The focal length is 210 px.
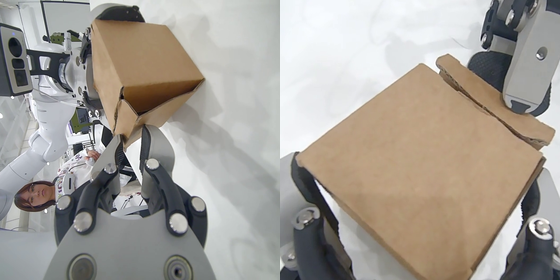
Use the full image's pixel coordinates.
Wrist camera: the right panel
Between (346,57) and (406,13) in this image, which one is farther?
(406,13)

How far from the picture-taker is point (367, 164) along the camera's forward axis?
0.084 m

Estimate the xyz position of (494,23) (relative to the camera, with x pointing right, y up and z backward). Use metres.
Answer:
(0.051, 0.081, -0.149)

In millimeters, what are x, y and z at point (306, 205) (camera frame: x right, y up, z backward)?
(-44, -25, -80)

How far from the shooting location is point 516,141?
0.333ft

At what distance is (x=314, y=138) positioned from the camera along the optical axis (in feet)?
0.583

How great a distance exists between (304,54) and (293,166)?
0.578ft

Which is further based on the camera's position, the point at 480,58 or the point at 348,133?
the point at 480,58

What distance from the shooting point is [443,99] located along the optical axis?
108mm

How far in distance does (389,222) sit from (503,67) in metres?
0.125

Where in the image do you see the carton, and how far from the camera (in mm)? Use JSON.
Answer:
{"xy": [423, 186], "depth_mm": 82}

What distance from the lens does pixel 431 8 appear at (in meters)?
0.288

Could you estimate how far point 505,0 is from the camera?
141 millimetres

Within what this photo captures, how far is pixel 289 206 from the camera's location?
7.7 centimetres

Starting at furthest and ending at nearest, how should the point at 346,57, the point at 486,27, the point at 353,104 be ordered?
the point at 346,57 → the point at 353,104 → the point at 486,27

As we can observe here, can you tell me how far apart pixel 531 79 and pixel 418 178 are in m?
0.077

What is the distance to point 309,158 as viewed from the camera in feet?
0.280

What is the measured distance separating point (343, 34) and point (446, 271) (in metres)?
0.255
